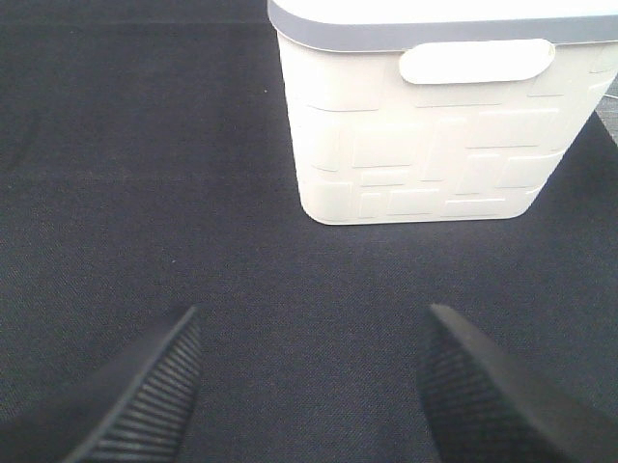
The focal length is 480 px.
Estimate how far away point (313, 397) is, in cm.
35.4
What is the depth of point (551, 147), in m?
0.363
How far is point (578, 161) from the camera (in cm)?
50.5
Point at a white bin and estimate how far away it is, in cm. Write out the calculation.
Position in the image: (434, 125)
Opposite edges: (288, 112), (592, 112)
Apparent size = 592 − 288 = 304 px
Actual size ≈ 21.2 cm
Depth = focal length × actual size ÷ apparent size = 480 × 21.2 ÷ 304 = 33.5 cm
